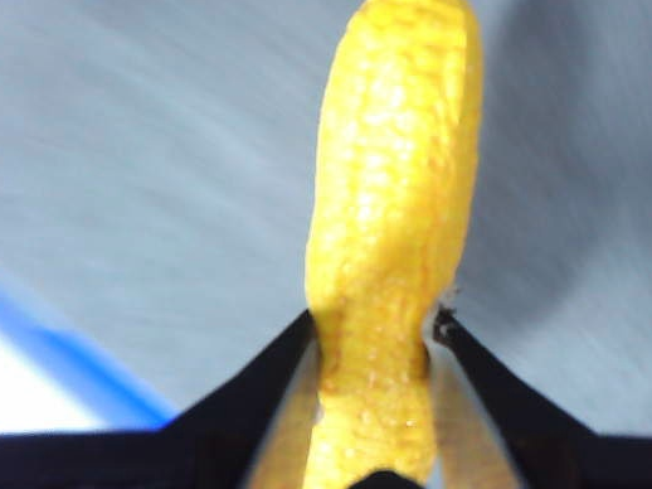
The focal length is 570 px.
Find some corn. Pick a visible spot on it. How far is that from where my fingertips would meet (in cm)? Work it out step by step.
Where the fingertips would meet: pixel (375, 324), depth ≈ 13.4 cm
Corn: pixel (392, 166), depth ≈ 10.6 cm
Ahead = object depth - fingertip depth = 10.6 - 13.4 = -2.8 cm
Right of the fingertips ≈ 0.3 cm
Down from the fingertips ≈ -3.5 cm
Straight-line distance = √(ahead² + right² + down²) = √((-2.8)² + 0.3² + (-3.5)²) = 4.5 cm
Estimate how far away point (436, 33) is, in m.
0.106
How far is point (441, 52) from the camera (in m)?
0.105
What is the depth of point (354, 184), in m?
0.109
